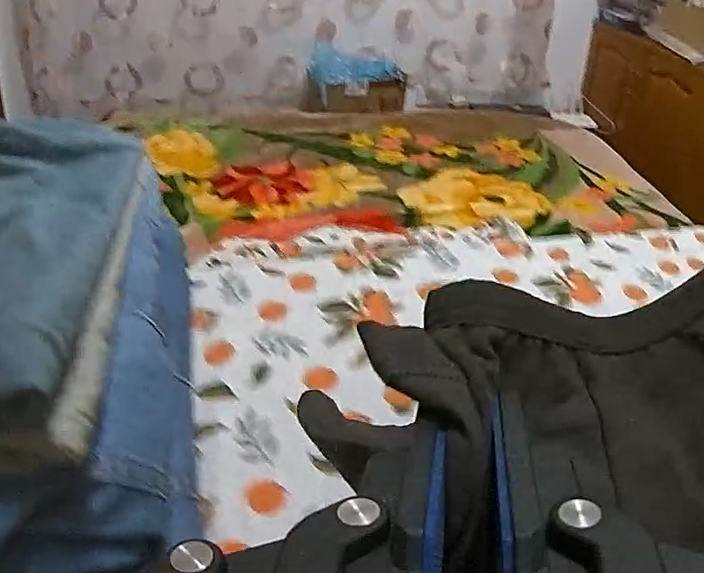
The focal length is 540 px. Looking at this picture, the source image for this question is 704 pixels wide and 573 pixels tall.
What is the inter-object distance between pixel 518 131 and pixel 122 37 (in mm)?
1456

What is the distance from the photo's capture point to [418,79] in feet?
6.522

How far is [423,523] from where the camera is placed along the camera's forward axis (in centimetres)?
7.8

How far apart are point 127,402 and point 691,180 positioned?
1820 mm

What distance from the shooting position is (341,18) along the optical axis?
6.030 ft

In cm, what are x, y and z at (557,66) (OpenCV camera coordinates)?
(82.1, -92.4, 202.5)

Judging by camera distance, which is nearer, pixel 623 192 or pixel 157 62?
pixel 623 192

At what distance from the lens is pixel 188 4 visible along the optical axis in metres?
1.727

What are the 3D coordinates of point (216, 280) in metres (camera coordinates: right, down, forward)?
(-0.102, -0.004, 0.400)

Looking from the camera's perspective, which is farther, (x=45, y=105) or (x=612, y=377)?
(x=45, y=105)

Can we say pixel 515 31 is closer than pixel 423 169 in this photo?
No

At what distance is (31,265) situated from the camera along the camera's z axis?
0.200m

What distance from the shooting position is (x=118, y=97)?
1883 mm

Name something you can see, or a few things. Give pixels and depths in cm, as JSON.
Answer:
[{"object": "bed", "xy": [573, 284], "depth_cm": 39.6}]

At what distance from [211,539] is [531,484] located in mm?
205

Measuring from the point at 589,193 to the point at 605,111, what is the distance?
3.574 ft

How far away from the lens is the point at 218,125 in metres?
1.306

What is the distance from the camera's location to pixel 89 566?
184 mm
